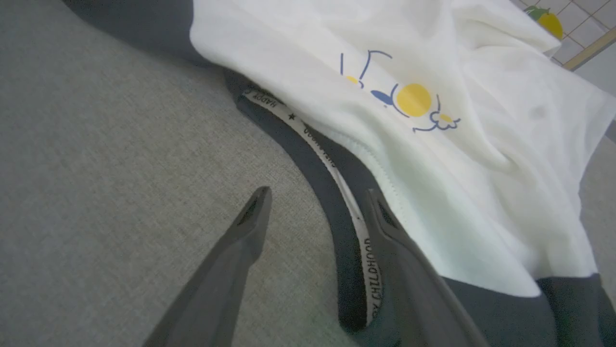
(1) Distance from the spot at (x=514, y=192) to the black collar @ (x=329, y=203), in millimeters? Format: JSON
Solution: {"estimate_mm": 117}
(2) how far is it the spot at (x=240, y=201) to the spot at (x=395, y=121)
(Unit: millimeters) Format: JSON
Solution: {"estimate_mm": 88}
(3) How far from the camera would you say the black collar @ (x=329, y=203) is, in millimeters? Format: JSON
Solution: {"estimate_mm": 120}
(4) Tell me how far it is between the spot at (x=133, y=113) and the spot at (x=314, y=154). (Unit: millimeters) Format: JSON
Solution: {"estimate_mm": 105}
